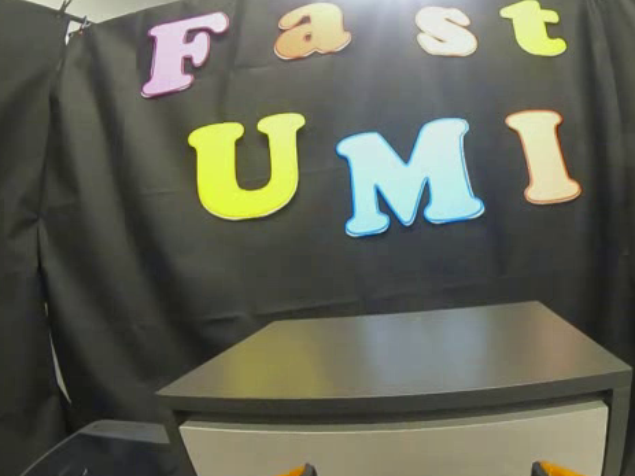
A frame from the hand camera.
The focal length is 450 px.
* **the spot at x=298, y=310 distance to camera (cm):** 111.0
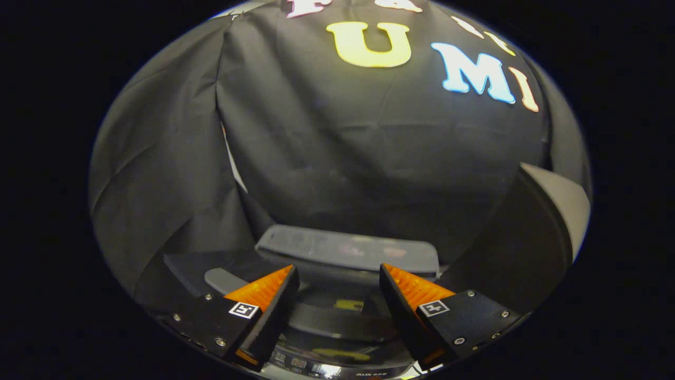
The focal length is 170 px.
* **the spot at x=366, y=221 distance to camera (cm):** 68.0
